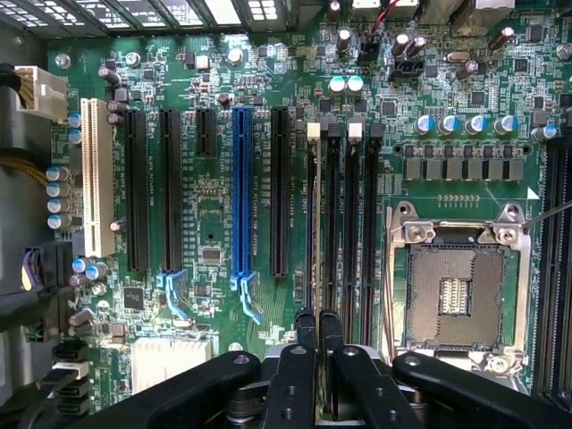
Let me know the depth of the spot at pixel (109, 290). 20.9 cm
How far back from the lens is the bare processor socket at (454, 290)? 19.0 cm
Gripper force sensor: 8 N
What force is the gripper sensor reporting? 8 N
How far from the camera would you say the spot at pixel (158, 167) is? 20.0 cm
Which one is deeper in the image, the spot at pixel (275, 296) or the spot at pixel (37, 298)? The spot at pixel (275, 296)
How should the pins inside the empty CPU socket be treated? Avoid touching them
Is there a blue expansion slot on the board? Yes, there is a long blue slot on the board.
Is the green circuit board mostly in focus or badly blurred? Mostly in focus
